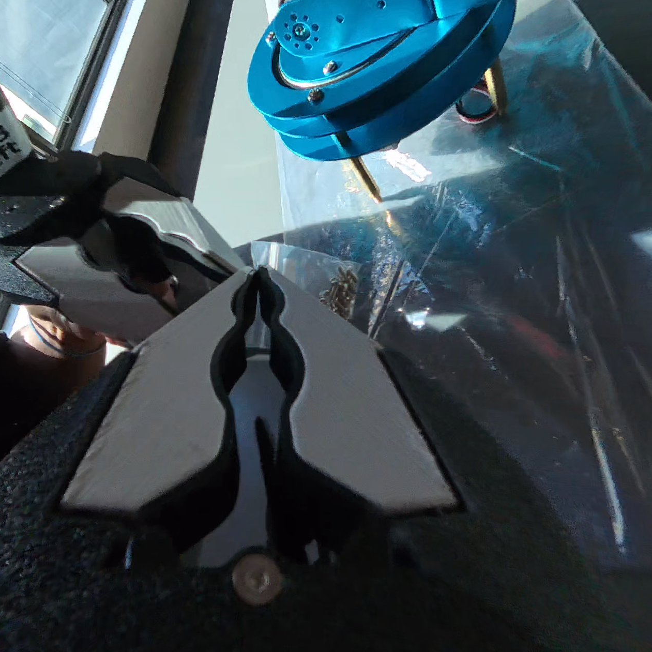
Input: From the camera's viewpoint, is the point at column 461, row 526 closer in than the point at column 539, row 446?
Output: Yes
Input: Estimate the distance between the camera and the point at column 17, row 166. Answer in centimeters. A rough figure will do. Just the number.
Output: 20
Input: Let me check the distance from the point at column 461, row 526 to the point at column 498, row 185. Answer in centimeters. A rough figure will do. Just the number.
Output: 18
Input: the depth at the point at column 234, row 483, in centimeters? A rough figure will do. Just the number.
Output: 8
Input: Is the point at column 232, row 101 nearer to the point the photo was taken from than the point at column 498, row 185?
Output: No
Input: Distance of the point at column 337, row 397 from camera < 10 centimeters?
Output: Yes
